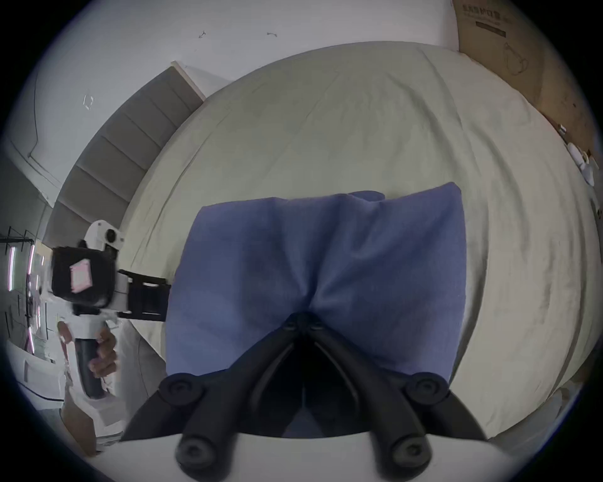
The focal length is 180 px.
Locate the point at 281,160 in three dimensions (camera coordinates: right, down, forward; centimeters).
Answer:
(-2.3, -9.5, 19.6)

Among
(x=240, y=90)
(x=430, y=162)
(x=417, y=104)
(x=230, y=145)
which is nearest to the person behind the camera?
(x=430, y=162)

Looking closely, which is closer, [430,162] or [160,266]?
[430,162]

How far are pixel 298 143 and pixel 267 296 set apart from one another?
0.179 metres

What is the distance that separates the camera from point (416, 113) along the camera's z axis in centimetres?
15.5

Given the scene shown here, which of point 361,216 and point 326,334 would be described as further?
point 361,216

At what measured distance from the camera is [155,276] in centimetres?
21.6

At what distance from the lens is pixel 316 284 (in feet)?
0.361

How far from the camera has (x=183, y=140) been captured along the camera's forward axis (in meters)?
0.446

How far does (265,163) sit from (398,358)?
23.2 cm

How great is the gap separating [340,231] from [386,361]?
0.090m

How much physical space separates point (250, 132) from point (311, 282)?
0.273 meters

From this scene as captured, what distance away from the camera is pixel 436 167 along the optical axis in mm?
124

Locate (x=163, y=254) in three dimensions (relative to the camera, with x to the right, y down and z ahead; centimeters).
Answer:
(-21.5, 2.1, 22.5)

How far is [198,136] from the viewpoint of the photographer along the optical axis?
383mm

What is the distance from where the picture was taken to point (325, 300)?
0.104m

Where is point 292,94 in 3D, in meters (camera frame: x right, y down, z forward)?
(-0.018, -0.293, 0.278)

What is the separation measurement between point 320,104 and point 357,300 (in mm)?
280

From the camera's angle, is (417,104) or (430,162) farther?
(417,104)

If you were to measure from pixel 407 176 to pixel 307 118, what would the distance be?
0.552 ft

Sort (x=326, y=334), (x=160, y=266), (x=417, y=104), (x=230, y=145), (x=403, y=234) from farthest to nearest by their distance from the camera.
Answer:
(x=230, y=145) > (x=160, y=266) > (x=417, y=104) > (x=403, y=234) > (x=326, y=334)

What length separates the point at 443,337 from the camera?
0.248 ft

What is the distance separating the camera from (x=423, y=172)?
12.8 cm
